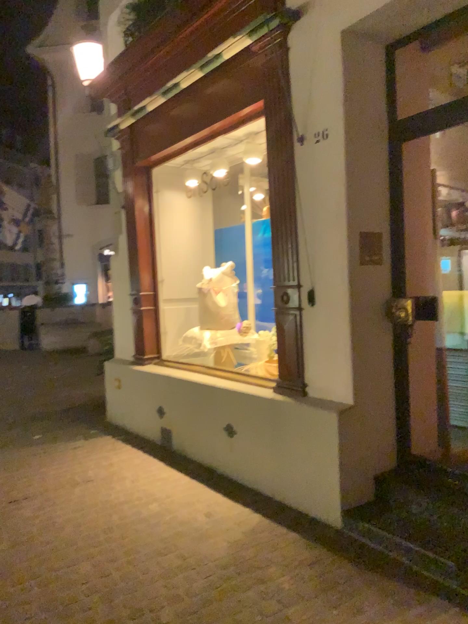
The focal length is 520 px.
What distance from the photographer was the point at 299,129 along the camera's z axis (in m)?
3.38

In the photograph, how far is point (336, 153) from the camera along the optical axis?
122 inches

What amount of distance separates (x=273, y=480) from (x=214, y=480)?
0.55m

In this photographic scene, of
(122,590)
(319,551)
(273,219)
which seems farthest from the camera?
(273,219)

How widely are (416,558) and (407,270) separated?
1.74 metres

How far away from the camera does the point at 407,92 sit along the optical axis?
3494 mm

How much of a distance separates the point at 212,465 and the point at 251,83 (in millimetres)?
2971

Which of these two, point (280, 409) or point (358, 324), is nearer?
point (358, 324)

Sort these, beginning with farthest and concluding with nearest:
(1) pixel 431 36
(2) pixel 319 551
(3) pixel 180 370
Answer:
(3) pixel 180 370
(1) pixel 431 36
(2) pixel 319 551

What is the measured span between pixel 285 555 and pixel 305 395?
1039 mm

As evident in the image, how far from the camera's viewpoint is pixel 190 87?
14.3ft

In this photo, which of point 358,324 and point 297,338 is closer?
point 358,324

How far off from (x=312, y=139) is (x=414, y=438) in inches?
82.8

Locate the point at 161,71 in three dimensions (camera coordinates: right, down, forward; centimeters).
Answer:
(-64, -208, 462)

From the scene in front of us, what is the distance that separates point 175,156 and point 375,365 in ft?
9.26

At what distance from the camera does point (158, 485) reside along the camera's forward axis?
388 centimetres

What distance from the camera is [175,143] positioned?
4.80 m

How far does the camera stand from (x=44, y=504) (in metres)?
3.65

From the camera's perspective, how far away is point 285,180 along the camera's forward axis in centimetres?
356

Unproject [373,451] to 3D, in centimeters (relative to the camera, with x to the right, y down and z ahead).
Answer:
(87, 90, 322)

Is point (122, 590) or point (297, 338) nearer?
point (122, 590)

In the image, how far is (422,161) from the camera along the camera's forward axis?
3.48 metres

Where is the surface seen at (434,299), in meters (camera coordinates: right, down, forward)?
(1.33, -0.04, 3.45)
